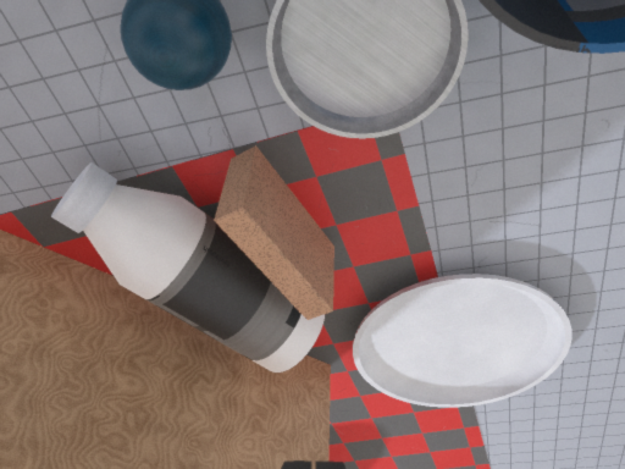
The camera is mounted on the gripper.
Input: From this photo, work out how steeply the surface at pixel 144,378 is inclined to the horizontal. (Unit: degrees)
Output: 90°
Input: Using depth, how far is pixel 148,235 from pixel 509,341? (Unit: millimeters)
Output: 231 millimetres
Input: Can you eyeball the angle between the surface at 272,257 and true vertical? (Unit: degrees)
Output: 89°
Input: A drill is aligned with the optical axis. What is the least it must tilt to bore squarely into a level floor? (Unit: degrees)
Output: 42°
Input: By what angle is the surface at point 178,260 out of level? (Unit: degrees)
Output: 42°
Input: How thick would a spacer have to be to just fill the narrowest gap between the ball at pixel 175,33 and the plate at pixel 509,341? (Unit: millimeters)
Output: 158 millimetres
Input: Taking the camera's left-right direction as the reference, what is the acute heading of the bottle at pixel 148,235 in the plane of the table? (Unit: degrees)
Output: 45°
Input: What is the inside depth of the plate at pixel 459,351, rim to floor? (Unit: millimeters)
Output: 8 millimetres
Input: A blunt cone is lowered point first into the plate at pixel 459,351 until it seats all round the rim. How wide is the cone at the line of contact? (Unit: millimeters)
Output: 125 millimetres
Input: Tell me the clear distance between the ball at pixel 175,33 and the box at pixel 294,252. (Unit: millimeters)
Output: 43 millimetres
